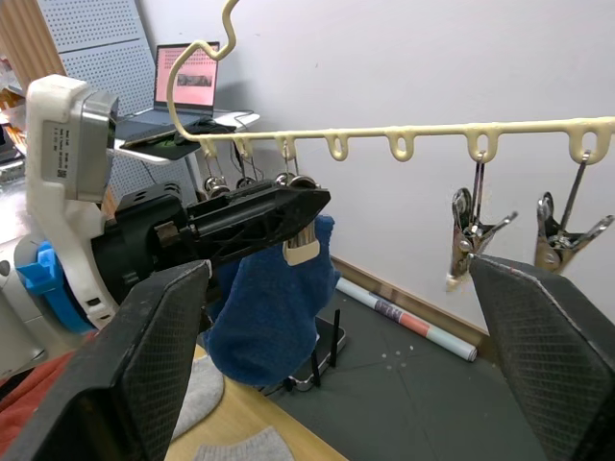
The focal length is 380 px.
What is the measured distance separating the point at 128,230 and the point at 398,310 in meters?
1.18

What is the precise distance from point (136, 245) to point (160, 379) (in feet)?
0.34

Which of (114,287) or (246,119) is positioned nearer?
(114,287)

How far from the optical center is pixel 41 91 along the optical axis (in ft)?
0.43

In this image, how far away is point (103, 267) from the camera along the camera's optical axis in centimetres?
15.9

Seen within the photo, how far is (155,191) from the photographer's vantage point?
18.1 centimetres

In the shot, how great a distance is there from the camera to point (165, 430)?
7.4cm

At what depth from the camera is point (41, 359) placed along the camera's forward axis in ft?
0.56

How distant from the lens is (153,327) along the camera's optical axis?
6.8 cm

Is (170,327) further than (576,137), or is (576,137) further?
(576,137)

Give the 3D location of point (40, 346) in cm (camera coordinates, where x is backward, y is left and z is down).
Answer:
(-16.9, 12.2, 5.5)

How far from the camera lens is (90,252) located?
158mm

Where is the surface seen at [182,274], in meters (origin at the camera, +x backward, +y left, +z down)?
(-0.089, 0.030, 0.011)

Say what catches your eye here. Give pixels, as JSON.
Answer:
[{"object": "blue sock", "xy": [274, 297]}]

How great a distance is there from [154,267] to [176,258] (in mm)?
11

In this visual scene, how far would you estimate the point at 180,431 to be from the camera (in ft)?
1.19

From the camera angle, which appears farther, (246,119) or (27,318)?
(246,119)
